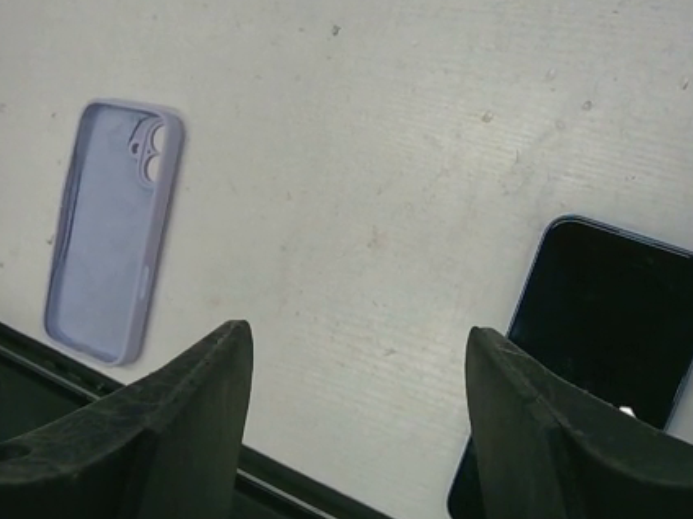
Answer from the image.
Check if the surface at (x=581, y=348) is closer to camera than the surface at (x=128, y=434).
[A] Yes
[B] No
Answer: B
Depth check: which is nearer the camera, the surface at (x=437, y=500) or the surface at (x=110, y=195)?
[A] the surface at (x=437, y=500)
[B] the surface at (x=110, y=195)
Answer: A
does the surface at (x=440, y=399) sit closer to the lens than the surface at (x=211, y=252) does
[A] Yes
[B] No
Answer: A
The surface at (x=211, y=252) and the surface at (x=110, y=195): distance?
[A] 8cm
[B] 12cm
Answer: A
